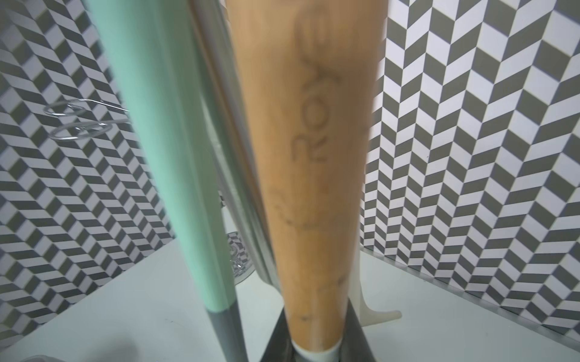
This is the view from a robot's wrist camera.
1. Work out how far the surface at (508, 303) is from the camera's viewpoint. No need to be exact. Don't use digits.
thirty-two centimetres
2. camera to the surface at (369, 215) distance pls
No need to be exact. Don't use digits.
forty-two centimetres
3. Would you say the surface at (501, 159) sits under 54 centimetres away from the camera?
yes
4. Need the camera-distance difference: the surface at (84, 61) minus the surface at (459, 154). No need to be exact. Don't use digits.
fourteen centimetres
